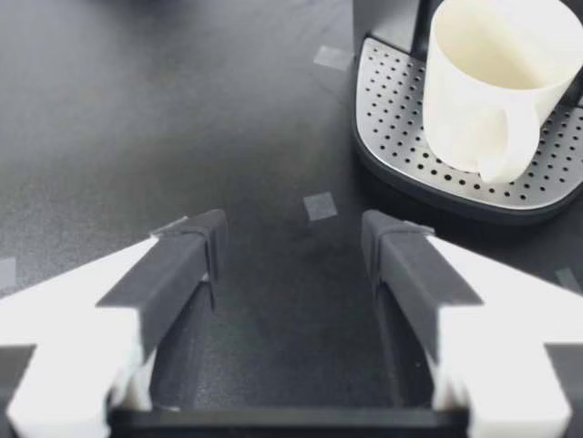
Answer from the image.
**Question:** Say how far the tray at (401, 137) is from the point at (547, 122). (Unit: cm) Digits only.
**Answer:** 9.9

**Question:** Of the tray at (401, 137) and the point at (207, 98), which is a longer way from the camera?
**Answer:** point at (207, 98)

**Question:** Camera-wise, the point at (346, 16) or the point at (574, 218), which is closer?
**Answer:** point at (574, 218)

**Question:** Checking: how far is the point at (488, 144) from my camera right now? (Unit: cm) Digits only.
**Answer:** 32.4

